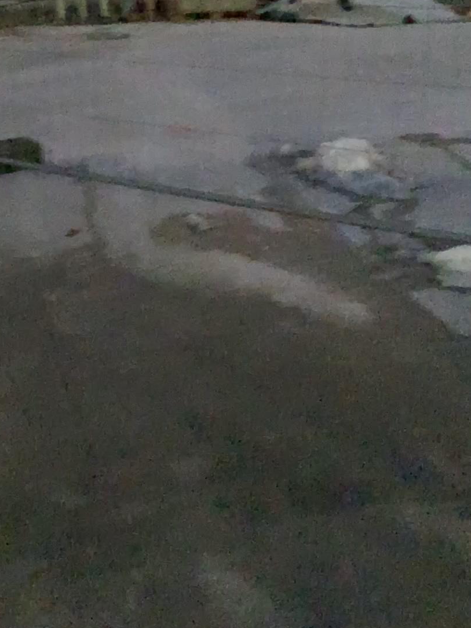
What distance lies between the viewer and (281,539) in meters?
2.31

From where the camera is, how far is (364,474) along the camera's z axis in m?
2.56

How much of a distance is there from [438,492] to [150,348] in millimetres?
1113

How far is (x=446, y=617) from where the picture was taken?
2.09 metres

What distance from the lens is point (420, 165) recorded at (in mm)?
4899

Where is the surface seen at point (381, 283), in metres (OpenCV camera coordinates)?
(0.58, -0.12, 3.69)

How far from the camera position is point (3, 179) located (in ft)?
15.8

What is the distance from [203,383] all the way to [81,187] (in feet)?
6.78

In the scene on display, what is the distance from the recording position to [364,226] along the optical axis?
163 inches

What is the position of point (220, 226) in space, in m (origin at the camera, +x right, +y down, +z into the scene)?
(-0.07, -0.40, 4.24)

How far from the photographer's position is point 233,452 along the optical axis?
2.63m

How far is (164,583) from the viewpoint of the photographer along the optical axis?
2166 mm

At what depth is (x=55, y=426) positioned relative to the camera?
2724 mm

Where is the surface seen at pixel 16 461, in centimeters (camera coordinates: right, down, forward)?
(-61, 41, 256)
